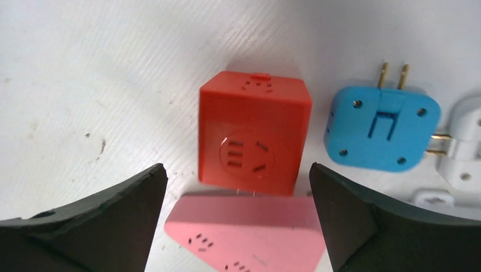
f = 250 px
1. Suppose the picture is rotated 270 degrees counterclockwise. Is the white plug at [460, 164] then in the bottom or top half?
bottom
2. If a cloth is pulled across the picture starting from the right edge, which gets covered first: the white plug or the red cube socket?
the white plug
